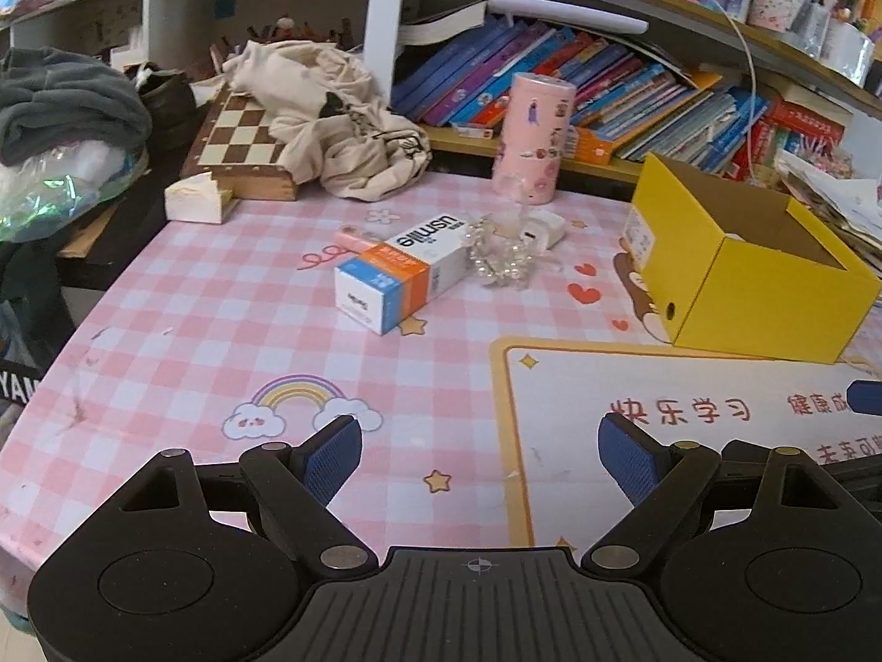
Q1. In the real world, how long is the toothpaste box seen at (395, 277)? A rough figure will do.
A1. 12 centimetres

